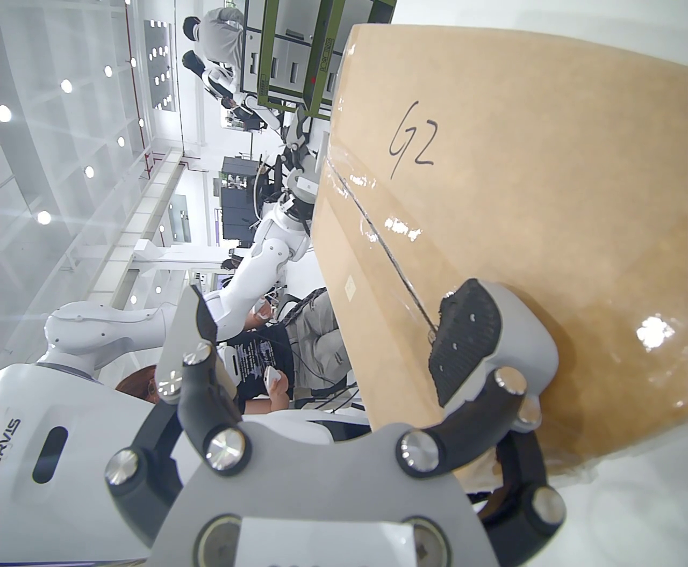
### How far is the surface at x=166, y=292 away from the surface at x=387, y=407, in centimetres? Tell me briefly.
The distance separating the surface at x=166, y=292 and the surface at x=387, y=407 is roughly 627.8 centimetres.

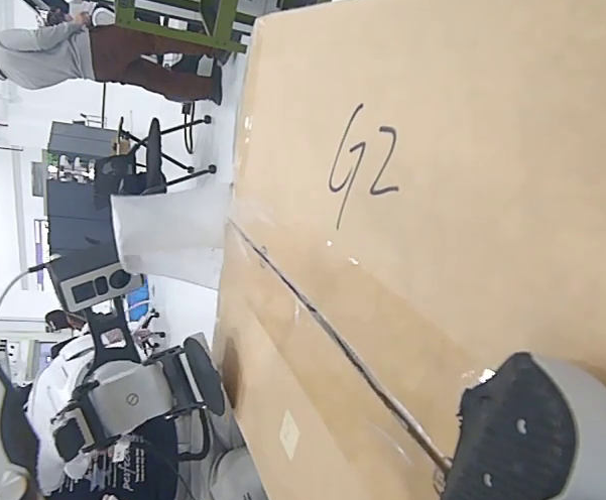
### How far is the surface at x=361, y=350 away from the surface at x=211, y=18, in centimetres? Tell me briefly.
The distance separating the surface at x=361, y=350 and the surface at x=211, y=18 is roughly 183.9 centimetres.

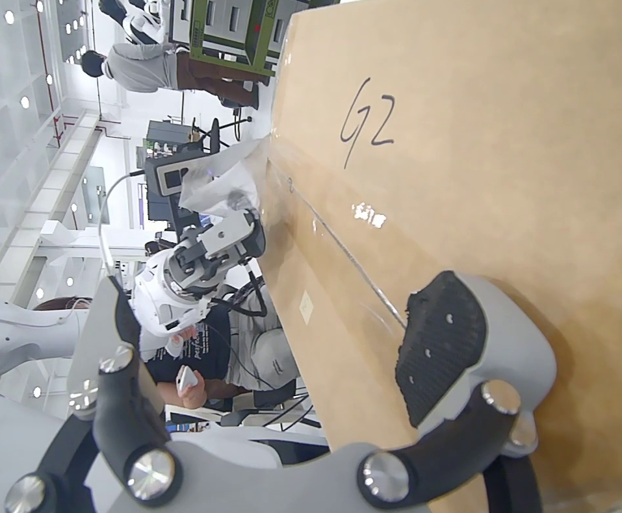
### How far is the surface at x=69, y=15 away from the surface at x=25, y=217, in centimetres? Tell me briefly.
The distance separating the surface at x=69, y=15 and the surface at x=25, y=217 is roughly 364.6 centimetres.

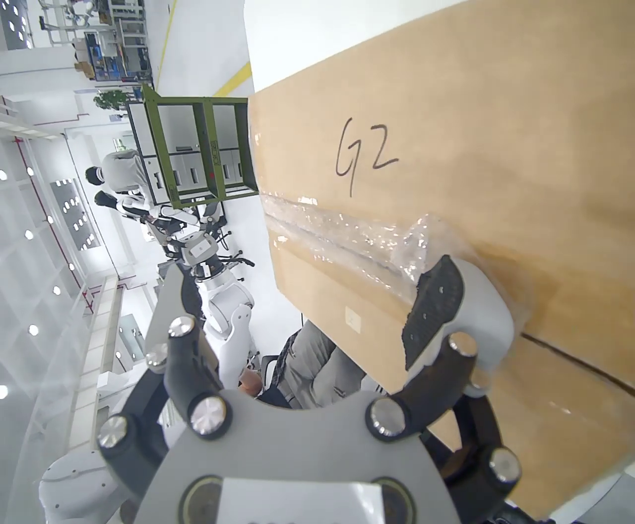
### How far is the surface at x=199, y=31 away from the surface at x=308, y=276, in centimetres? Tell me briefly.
The distance separating the surface at x=199, y=31 and the surface at x=308, y=276 is roughly 336.6 centimetres.

